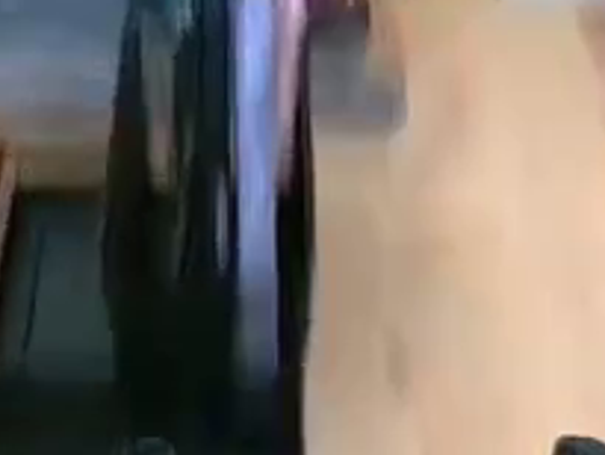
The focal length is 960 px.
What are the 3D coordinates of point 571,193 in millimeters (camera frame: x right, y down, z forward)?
(103, -12, 373)

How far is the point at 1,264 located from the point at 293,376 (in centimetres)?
11.6

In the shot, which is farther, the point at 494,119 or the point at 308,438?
the point at 494,119

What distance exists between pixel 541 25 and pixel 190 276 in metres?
0.22

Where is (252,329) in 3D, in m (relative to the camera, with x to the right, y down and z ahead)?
(-0.016, 0.032, 0.294)

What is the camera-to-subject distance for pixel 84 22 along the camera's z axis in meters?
0.36

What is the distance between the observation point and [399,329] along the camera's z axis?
336 mm

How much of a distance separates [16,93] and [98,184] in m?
0.05

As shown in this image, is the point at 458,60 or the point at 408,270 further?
the point at 458,60

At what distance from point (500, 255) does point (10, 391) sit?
18.1 centimetres

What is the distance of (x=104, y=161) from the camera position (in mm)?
373

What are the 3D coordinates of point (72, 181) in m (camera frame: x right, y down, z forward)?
(-0.088, -0.017, 0.366)

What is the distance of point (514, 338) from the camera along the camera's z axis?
13.22 inches

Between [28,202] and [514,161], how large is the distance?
0.19 meters

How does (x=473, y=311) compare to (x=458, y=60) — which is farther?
(x=458, y=60)

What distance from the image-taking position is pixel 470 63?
1.343 feet

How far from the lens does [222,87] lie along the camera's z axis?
0.28 meters

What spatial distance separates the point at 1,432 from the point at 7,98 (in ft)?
0.44

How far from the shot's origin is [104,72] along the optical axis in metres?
0.36

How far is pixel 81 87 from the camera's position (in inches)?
14.60

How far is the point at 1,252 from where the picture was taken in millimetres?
347
